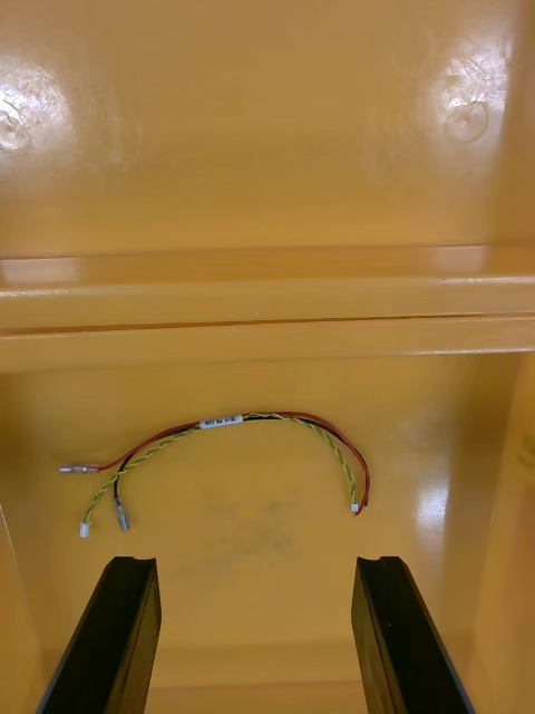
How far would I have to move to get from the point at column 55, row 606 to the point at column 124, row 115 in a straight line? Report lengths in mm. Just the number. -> 297
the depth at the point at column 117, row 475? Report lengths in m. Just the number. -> 0.254
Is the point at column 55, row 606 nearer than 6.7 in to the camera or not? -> no
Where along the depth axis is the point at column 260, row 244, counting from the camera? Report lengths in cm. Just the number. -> 21.6
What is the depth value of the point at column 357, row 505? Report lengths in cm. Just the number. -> 26.8
